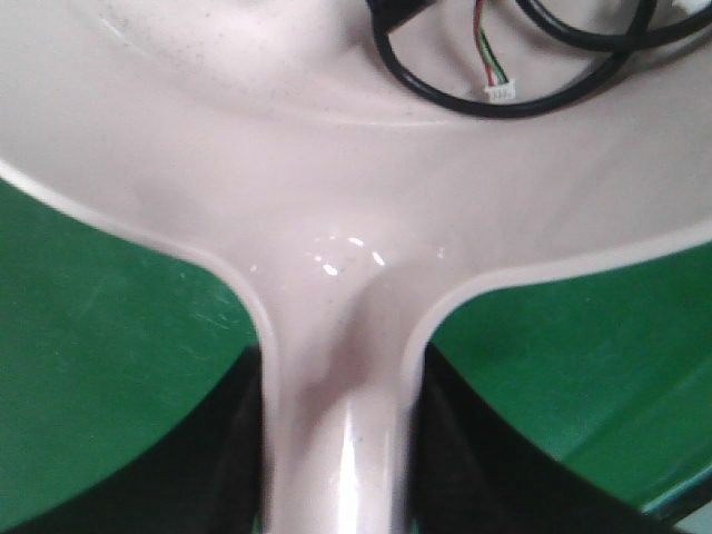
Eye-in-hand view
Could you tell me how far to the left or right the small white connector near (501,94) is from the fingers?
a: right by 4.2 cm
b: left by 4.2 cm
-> a
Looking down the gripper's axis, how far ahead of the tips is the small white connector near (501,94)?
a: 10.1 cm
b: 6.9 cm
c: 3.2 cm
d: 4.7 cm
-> d
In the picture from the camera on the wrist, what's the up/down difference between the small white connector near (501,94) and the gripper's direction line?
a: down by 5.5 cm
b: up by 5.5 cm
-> b
